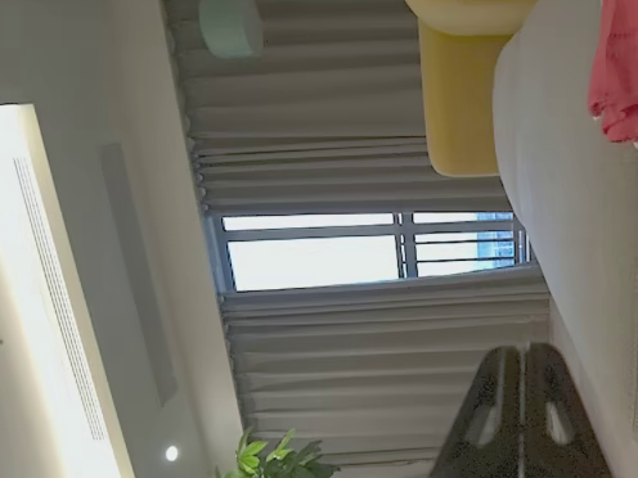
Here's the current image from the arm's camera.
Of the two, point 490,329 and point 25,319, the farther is point 490,329.
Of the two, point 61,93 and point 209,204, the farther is point 209,204.
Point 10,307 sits 9.7 feet from the camera.
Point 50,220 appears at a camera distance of 10.4 feet.
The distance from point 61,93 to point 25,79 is 0.7 feet.
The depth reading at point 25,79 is 10.6 feet.
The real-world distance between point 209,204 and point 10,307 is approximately 4.5 feet.
